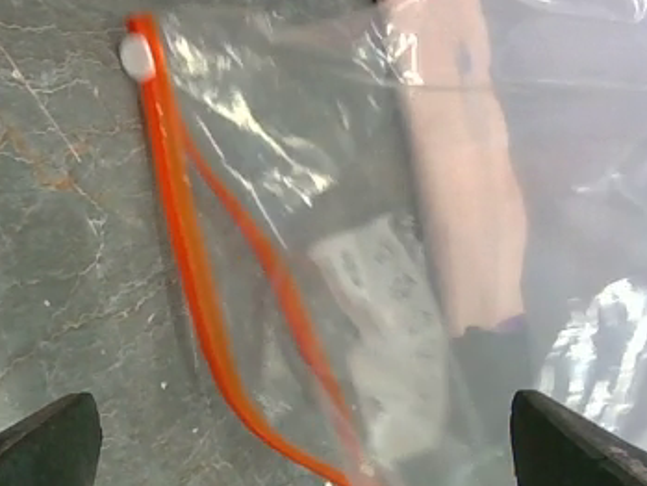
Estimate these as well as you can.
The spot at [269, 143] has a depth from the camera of 0.39 m.
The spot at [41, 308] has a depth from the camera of 0.24 m.
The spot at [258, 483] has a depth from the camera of 0.33 m.
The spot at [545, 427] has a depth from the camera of 0.12 m.
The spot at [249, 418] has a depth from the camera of 0.32 m.
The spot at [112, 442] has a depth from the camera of 0.26 m.
